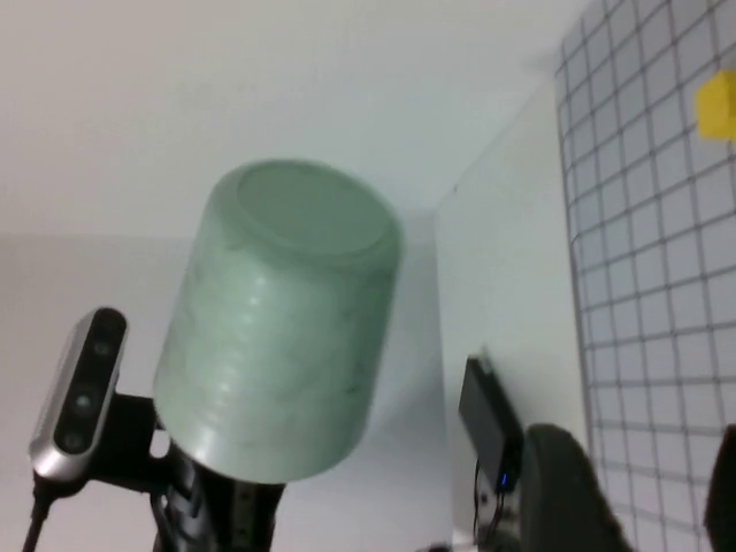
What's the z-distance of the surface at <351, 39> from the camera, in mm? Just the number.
739
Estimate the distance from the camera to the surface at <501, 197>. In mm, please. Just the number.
972
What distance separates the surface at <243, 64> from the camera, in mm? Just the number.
783
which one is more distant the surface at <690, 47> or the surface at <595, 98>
surface at <595, 98>
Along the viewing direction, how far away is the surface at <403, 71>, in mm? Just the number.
800
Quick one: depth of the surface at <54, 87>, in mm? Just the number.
825
